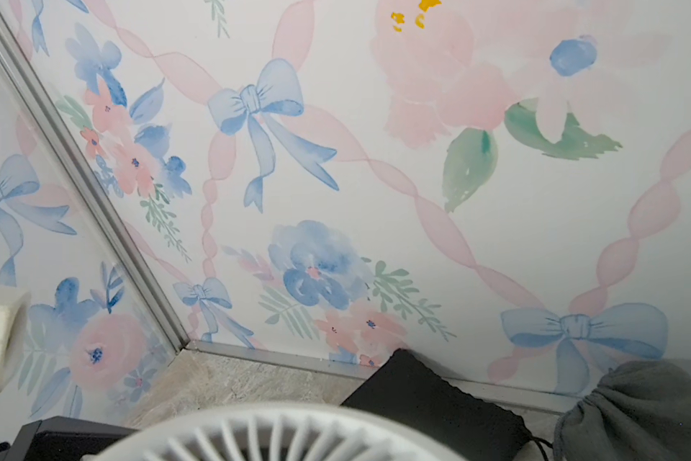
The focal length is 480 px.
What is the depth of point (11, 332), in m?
0.172
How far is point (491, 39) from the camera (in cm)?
37.1
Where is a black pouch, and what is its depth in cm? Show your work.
Location: (404, 393)
Endpoints: (371, 376), (519, 449)
Apparent size = sqrt((519 - 371)^2 + (449 - 376)^2) = 165 px
Actual size ≈ 18.7 cm
Distance from the camera = focal length * actual size / apparent size = 480 * 18.7 / 165 = 54.4 cm
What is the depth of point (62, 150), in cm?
81.7
